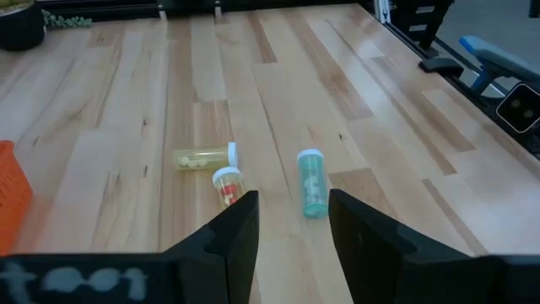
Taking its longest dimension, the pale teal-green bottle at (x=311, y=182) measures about 0.065 m.
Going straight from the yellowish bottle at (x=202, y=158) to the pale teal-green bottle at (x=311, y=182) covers 0.112 m.
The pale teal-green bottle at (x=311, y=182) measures 0.025 m across.
